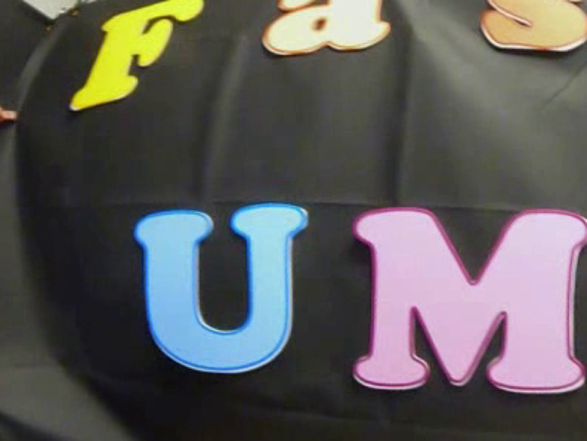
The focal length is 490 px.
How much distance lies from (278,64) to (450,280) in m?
0.597

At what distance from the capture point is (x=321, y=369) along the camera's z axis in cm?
76.4

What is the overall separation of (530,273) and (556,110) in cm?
33.2

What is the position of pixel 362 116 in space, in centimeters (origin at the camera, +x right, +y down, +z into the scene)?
(11.3, -21.4, 83.1)

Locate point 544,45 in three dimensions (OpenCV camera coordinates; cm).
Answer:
(42.7, -40.4, 75.4)

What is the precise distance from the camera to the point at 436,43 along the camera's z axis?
0.814m

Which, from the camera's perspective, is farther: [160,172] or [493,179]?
[160,172]

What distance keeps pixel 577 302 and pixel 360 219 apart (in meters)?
0.387

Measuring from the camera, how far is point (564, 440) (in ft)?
1.919

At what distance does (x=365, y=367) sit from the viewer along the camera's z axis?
72.6 centimetres

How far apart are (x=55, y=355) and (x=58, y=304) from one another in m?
0.131

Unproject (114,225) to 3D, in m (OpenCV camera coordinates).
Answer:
(-0.386, -0.007, 0.973)

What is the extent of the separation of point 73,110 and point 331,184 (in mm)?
756

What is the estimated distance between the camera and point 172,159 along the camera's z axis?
0.947 metres

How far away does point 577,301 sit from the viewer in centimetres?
62.2

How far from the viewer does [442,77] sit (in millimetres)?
788

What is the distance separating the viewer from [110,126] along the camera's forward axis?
104.1 centimetres

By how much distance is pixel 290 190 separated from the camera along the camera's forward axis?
0.851 m

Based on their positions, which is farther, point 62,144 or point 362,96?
point 62,144

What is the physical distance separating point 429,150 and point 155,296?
1.928 ft

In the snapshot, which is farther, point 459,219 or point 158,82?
point 158,82
